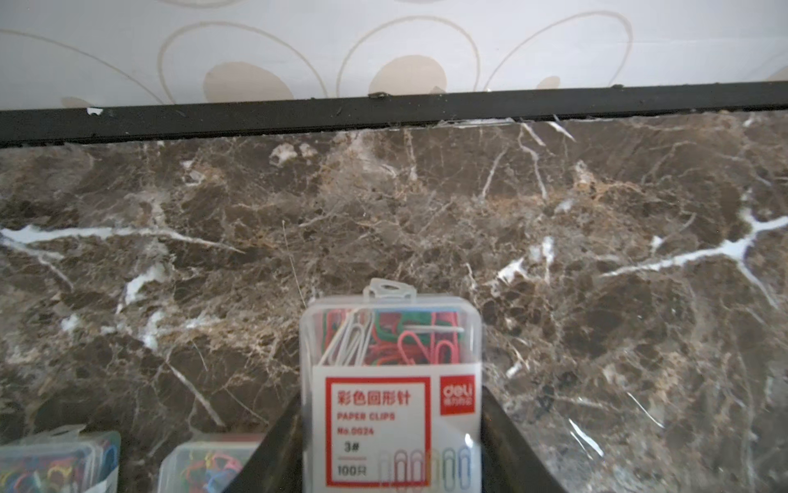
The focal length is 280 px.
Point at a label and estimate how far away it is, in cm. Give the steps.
Location: (395, 418)
Edge pixels: (312, 428), (479, 428)
Span in pixels = 479 − 312 = 167 px
Real span ≈ 4.6 cm
Distance = focal length × real span ÷ span in pixels = 280 × 4.6 ÷ 167 = 7.7 cm
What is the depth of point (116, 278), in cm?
15.4
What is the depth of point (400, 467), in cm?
7.6
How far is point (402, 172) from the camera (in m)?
0.176
